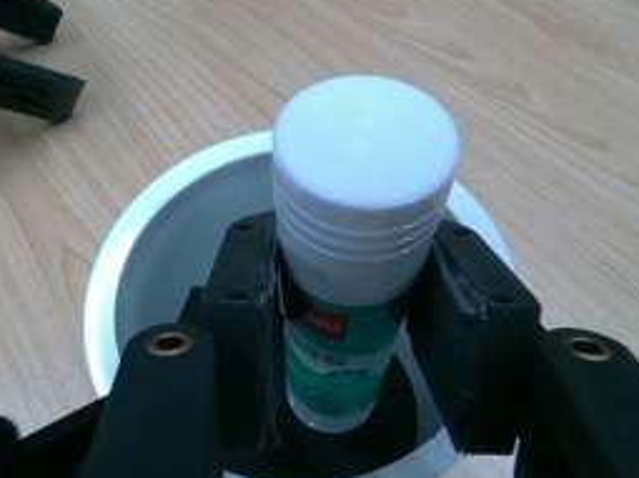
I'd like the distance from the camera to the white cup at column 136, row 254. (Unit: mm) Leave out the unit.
118
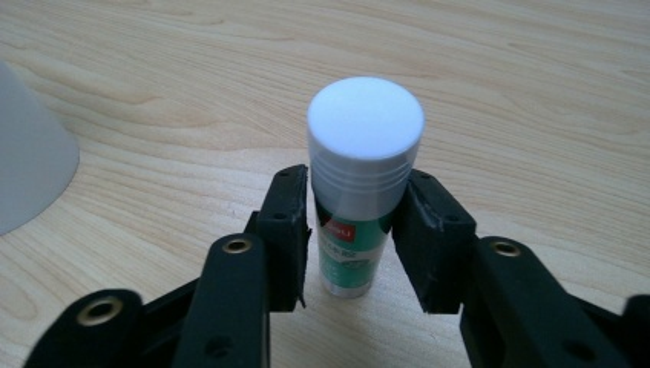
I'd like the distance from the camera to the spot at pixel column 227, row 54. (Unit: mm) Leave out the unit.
249
